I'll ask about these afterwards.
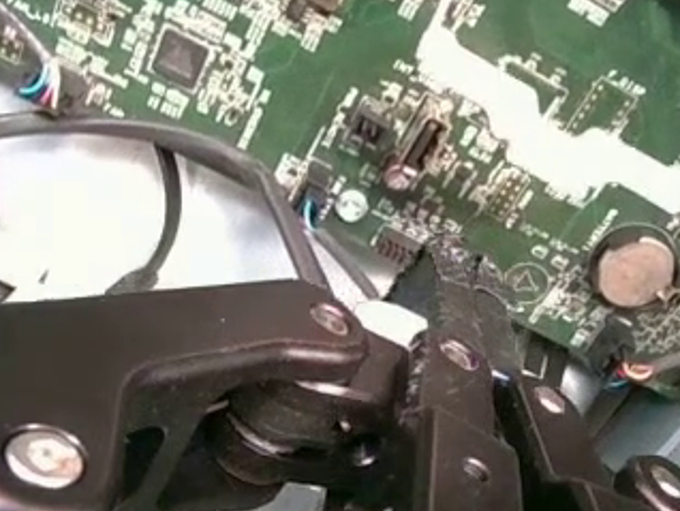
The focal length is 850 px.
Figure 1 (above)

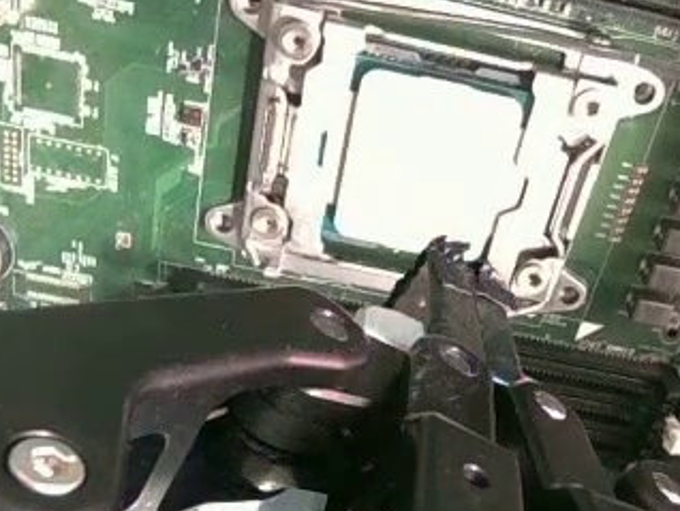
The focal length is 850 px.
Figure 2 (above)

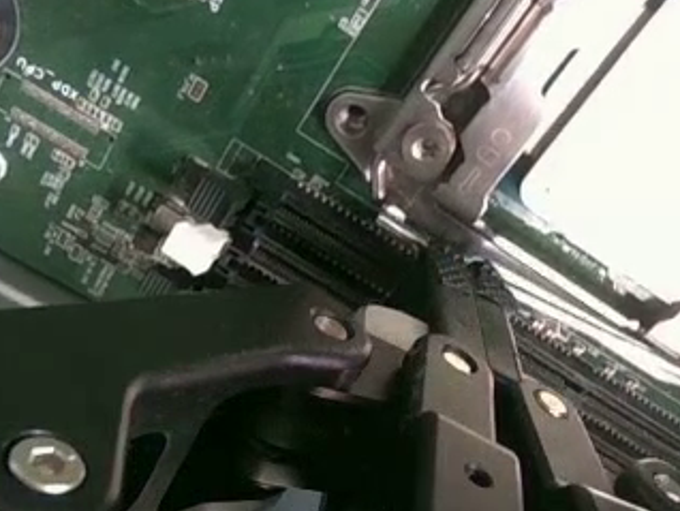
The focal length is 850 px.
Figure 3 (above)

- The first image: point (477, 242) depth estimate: 219 mm
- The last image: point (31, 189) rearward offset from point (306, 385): 58 mm
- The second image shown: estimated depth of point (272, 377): 100 mm
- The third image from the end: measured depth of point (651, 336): 227 mm
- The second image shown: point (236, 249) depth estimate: 228 mm
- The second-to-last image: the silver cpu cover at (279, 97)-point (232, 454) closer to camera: point (232, 454)
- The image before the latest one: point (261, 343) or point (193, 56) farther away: point (193, 56)
